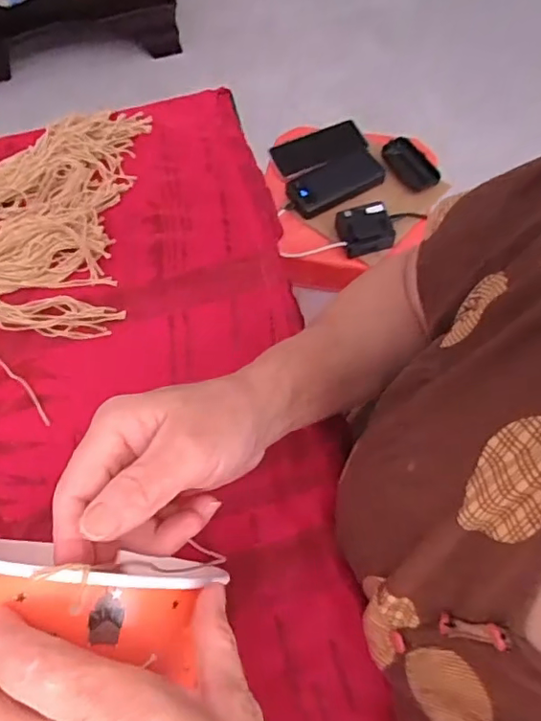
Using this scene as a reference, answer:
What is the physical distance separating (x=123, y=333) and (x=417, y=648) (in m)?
0.304

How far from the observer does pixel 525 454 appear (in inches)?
9.19

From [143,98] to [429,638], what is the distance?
202.0 cm

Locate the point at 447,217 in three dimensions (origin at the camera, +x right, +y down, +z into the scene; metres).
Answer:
(0.100, -0.081, 0.314)

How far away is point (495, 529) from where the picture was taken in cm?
24.1

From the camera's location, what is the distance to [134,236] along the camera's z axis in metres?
0.480

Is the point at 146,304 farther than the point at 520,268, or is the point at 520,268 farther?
the point at 146,304

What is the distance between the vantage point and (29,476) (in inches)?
15.26

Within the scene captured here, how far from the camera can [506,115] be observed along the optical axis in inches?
74.92

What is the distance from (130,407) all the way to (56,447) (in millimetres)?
179

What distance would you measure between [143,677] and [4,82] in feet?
6.827

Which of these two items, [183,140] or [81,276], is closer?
[81,276]

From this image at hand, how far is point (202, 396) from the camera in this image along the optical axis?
264mm

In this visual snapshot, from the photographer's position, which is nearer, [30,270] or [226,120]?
[30,270]

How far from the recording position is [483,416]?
0.256m

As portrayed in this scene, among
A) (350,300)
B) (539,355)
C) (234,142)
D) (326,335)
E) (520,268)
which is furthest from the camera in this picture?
(234,142)

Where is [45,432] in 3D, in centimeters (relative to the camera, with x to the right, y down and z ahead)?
(-17.4, 5.5, 40.4)

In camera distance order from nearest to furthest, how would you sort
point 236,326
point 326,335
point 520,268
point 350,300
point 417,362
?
point 520,268 → point 417,362 → point 326,335 → point 350,300 → point 236,326

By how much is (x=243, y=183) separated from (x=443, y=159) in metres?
1.636

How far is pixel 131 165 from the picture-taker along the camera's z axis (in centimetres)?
51.4

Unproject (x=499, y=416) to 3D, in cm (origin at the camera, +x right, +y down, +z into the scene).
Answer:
(10.3, 2.5, 24.9)

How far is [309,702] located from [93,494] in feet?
0.654

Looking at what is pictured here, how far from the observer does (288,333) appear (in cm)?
45.1
